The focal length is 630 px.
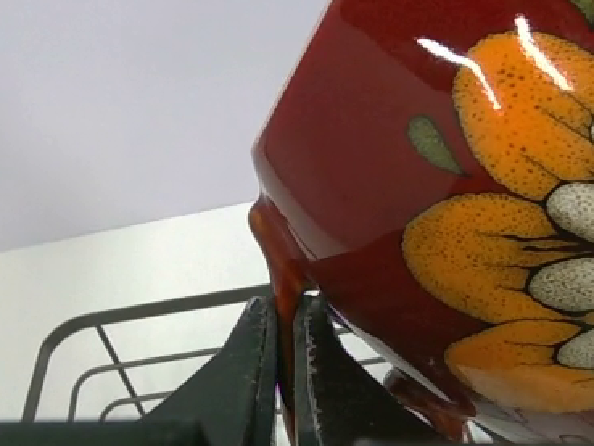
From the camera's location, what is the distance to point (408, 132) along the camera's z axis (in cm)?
10.5

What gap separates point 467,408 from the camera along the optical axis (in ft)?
0.40

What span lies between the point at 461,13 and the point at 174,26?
16.57 inches

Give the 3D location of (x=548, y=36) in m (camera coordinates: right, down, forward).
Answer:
(0.037, -0.028, 0.094)

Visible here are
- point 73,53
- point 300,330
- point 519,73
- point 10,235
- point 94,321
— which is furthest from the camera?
point 10,235

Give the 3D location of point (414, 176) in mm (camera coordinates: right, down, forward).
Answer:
(20, -8, 106)

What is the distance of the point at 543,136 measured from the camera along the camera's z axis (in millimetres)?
95

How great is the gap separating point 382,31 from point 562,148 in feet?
0.12

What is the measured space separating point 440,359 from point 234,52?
42.9 cm

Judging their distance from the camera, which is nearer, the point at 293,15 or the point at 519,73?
the point at 519,73

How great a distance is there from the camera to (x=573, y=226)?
98 millimetres

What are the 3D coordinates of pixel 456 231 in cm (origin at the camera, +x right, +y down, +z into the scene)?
(2.6, 0.1, 10.5)

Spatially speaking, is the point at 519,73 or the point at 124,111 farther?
the point at 124,111

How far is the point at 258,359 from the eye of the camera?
10.2 cm

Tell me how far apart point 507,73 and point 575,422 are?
2.43 inches

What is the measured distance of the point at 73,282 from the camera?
0.55m

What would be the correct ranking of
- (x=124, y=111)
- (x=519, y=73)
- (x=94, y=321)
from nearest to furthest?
(x=519, y=73)
(x=94, y=321)
(x=124, y=111)

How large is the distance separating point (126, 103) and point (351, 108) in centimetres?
43.9

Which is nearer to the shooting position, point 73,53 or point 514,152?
point 514,152

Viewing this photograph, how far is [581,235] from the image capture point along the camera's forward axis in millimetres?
98

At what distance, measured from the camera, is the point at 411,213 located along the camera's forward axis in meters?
0.11

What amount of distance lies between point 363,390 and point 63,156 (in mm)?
501

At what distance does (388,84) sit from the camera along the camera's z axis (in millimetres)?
107
